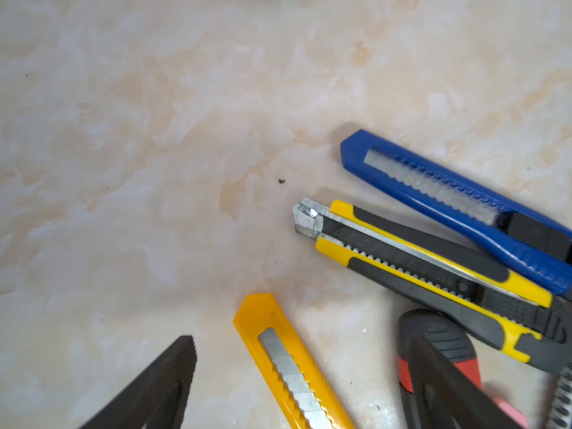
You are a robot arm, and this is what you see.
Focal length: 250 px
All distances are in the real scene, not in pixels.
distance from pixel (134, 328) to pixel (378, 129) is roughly 17 cm
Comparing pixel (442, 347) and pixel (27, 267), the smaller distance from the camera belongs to pixel (442, 347).
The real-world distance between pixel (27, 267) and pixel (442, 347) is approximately 22 cm.
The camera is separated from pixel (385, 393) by 13 cm.
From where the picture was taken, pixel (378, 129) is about 14 cm away.
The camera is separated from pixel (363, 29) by 15 cm.
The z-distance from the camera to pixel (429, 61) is 14 cm.
